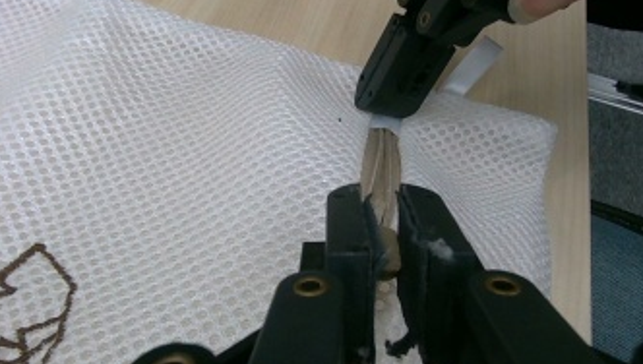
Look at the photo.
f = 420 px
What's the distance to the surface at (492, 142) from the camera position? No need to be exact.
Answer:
Looks like 17 cm.
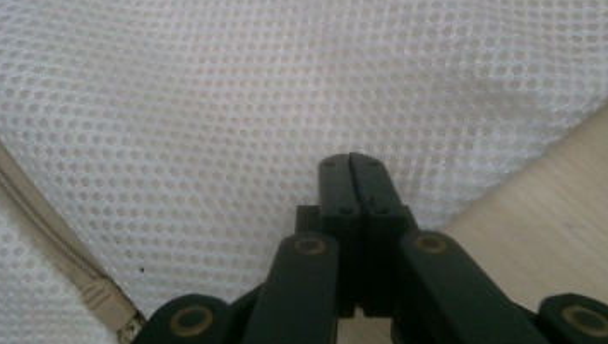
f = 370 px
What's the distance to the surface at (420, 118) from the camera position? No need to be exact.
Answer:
Looks like 11 cm.
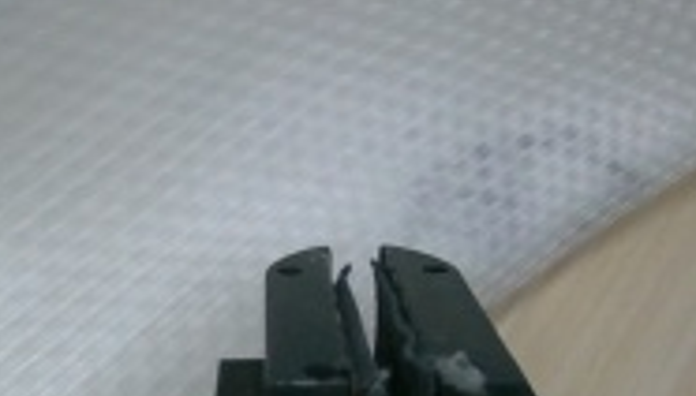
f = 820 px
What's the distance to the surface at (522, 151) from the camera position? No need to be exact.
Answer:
Looks like 16 cm.
